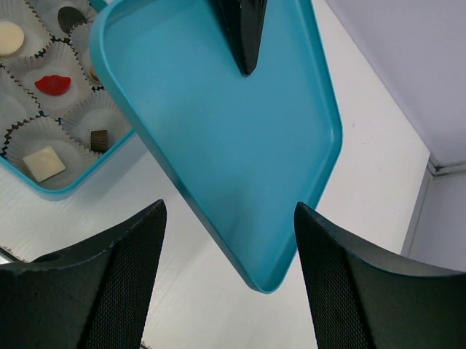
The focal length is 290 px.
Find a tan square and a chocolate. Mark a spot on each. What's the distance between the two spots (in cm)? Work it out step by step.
Tan square: at (44, 163), depth ≈ 27.7 cm
Chocolate: at (99, 137), depth ≈ 30.8 cm
Gap across the image ≈ 4.9 cm
Depth gap = 30.8 - 27.7 = 3.1 cm
Distance = √(gap across the image² + depth gap²) = √(4.9² + 3.1²) = 5.8 cm
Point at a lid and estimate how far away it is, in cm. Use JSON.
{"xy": [248, 147], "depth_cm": 18.4}
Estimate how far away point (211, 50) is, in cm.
15.6
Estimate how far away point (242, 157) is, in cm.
18.0
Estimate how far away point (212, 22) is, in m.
0.155
